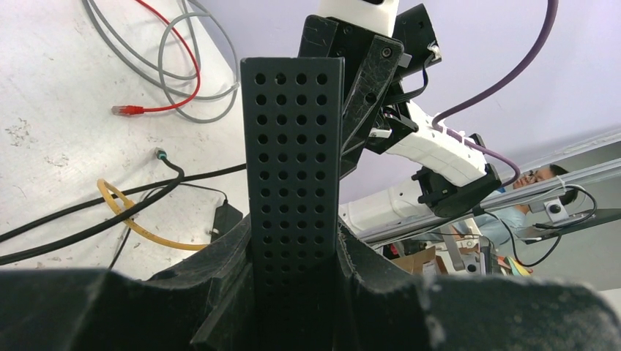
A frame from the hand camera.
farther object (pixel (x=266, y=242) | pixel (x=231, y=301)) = pixel (x=266, y=242)
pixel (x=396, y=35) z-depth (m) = 0.282
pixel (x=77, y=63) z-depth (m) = 0.462
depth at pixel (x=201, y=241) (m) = 0.542
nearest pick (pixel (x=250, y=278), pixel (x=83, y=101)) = pixel (x=250, y=278)
